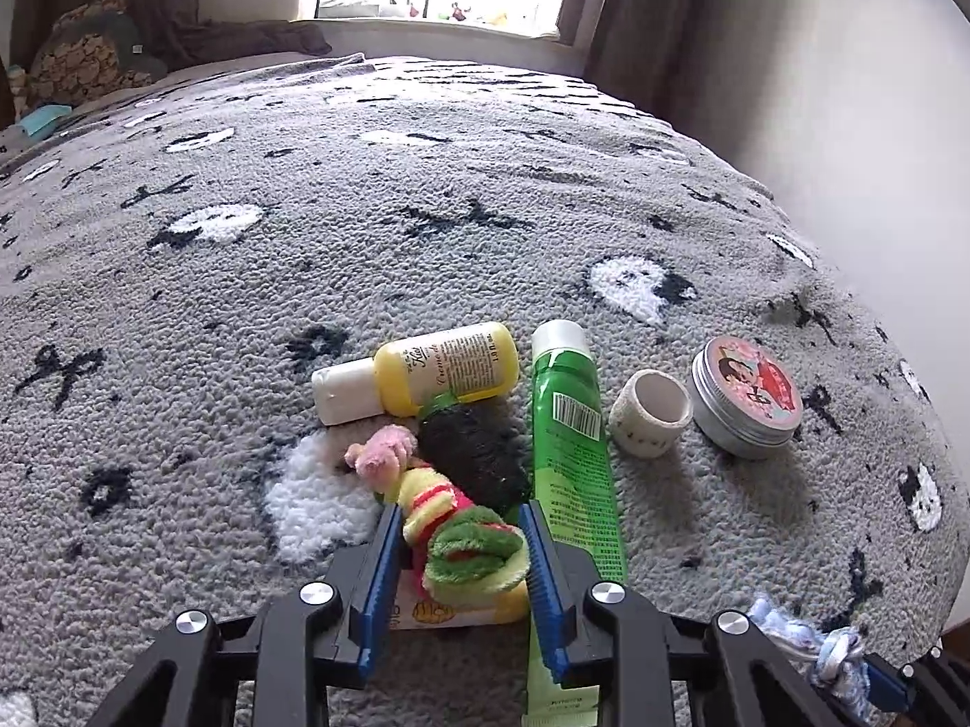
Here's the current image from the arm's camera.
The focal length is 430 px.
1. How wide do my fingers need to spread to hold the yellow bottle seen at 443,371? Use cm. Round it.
3cm
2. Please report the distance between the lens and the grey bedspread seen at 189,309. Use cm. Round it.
20cm
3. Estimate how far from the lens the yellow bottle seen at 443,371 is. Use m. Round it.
0.16m
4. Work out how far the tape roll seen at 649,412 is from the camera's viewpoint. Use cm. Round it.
18cm
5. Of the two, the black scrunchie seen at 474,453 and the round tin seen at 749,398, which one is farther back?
the round tin
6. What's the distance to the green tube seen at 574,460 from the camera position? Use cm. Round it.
15cm
